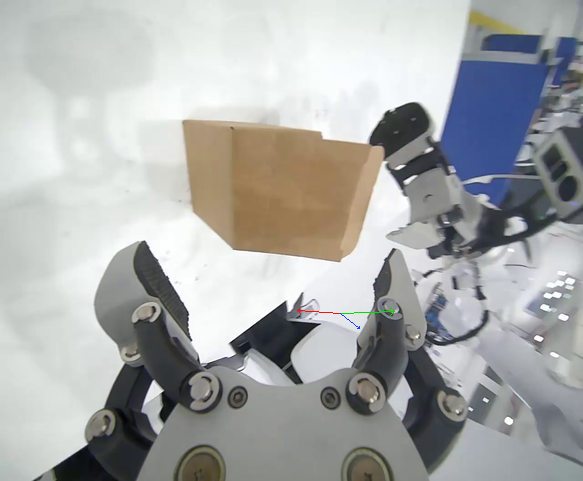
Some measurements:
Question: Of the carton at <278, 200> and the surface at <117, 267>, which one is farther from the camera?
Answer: the carton at <278, 200>

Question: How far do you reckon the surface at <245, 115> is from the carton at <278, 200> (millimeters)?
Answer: 116 millimetres

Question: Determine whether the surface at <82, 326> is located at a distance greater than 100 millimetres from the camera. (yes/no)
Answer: yes

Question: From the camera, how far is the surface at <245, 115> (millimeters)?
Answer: 199 millimetres

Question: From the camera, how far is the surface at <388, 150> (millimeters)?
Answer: 217 millimetres

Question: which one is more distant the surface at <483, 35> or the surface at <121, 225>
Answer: the surface at <483, 35>

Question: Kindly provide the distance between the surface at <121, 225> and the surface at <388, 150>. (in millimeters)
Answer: 256 millimetres

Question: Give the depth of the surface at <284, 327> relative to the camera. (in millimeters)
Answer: 879 millimetres

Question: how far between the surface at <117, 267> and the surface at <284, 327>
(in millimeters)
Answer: 862 millimetres

